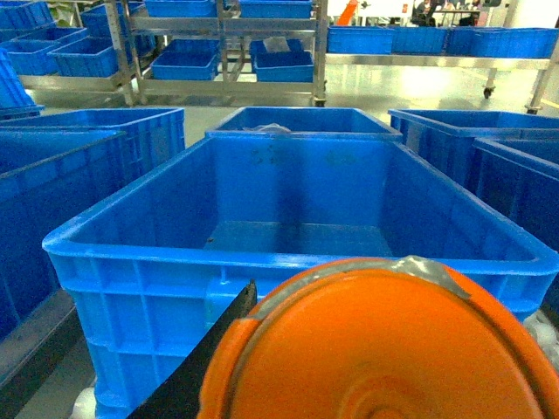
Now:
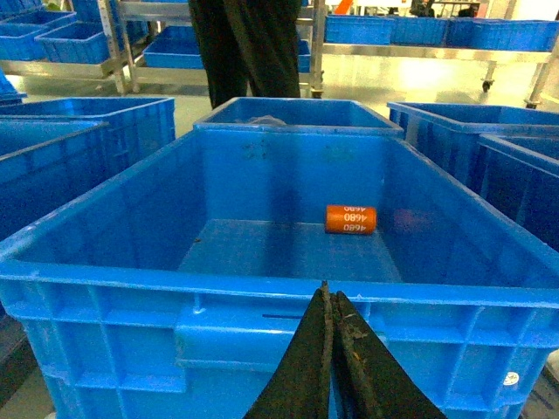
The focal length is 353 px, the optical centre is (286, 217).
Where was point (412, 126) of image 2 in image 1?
[412, 131]
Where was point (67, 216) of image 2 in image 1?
[106, 210]
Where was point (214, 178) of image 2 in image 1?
[225, 182]
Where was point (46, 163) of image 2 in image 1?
[73, 168]
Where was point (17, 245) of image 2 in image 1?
[71, 231]
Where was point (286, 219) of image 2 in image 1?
[293, 220]
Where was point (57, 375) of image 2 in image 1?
[101, 343]
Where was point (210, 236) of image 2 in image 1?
[221, 236]
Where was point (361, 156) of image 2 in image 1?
[362, 160]
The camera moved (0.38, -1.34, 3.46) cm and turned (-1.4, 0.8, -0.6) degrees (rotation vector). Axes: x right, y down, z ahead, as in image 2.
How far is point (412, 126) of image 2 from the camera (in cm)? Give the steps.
In image 1: (412, 131)
Lens distortion: small
Without the rotation = (412, 131) rotated by (1.4, -0.8, 0.6) degrees = (408, 124)
Shift in x = 408 - 412 = -4 px, too small to triangulate
Depth by eye: about 80.7 cm
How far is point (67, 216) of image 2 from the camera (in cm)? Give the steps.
In image 1: (106, 210)
Lens distortion: small
Without the rotation = (106, 210) rotated by (1.4, -0.8, 0.6) degrees = (100, 199)
Shift in x = 100 - 67 = 33 px
Pixels from centre = 100 - 286 = -186 px
Depth = (focal length * move right - pixels from centre * move ahead) / shift = (353 * 0.38 - (-186) * 3.46) / 33 = (134.14 - (-643.56)) / 33 = 777.7 / 33 = 23.6 cm
